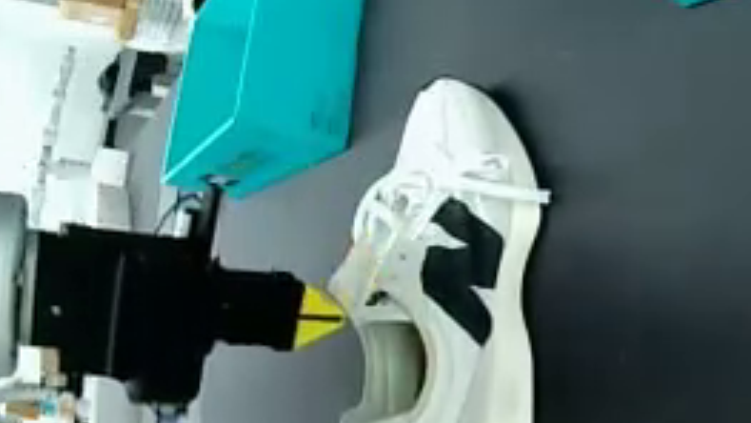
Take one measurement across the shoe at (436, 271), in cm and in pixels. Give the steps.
Real size ≈ 12.4 cm
Edges: (342, 265), (521, 277)
Apparent size = √((521 - 342)² + (277 - 265)²) = 179 px
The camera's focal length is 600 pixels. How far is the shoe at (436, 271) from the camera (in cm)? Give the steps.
Depth = focal length · real size / apparent size = 600 · 12.4 / 179 = 41.6 cm
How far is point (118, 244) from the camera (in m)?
0.283
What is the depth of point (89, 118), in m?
4.242
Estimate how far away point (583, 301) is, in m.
0.378
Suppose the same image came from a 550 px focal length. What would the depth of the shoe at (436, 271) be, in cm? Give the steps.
Depth = focal length · real size / apparent size = 550 · 12.4 / 179 = 38.1 cm
